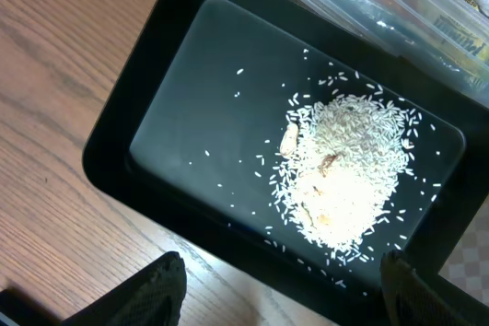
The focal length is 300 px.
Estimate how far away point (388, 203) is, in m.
0.25
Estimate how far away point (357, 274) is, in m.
0.26
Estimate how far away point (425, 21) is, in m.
0.18
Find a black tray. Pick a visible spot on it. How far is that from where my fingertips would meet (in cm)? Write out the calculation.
Where the fingertips would meet: at (277, 266), depth: about 9.5 cm
Black tray: at (147, 165), depth: about 25.8 cm
Forward = object depth - fingertip depth = 25.8 - 9.5 = 16.3 cm
Right of the fingertips: about -11.4 cm
Down from the fingertips: about -3.0 cm
Distance = sqrt(forward^2 + right^2 + down^2) = sqrt(16.3^2 + (-11.4)^2 + (-3.0)^2) = 20.1 cm
